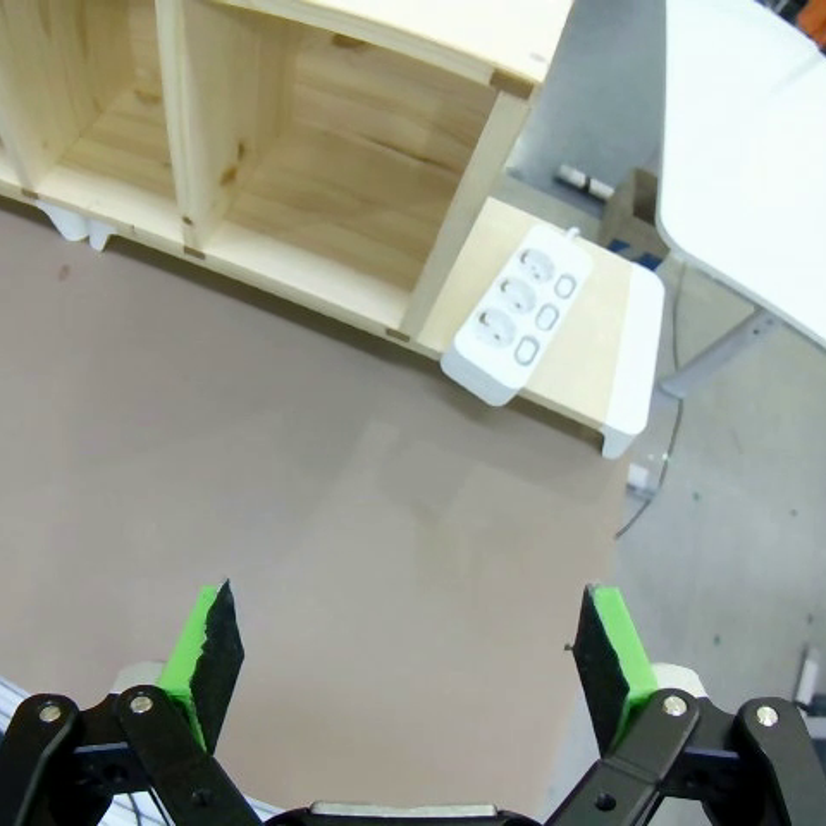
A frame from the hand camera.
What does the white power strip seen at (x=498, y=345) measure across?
6.8 cm.
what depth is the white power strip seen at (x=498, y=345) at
49.5 cm.
